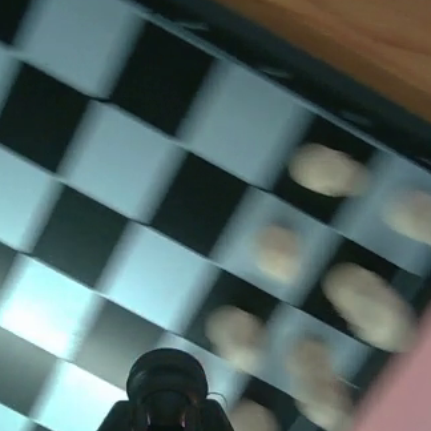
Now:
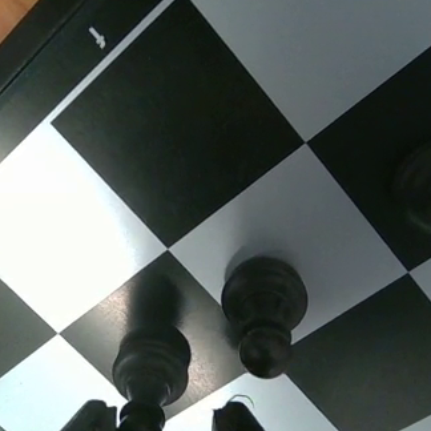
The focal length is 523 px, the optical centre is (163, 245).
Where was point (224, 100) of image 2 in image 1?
out of view
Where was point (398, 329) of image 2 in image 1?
out of view
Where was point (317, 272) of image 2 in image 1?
out of view
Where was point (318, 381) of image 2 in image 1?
out of view
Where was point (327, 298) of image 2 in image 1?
out of view
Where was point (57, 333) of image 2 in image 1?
out of view
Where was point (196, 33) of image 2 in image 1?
out of view
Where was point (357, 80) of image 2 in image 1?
out of view
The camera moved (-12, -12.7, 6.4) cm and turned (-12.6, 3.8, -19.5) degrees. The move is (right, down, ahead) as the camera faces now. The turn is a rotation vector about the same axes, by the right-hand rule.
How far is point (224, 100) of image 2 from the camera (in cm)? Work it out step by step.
In image 1: out of view, so can't triangulate
Estimated depth ≈ 8.7 cm
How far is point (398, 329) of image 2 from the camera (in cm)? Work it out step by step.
In image 1: out of view, so can't triangulate
Estimated depth ≈ 10.0 cm
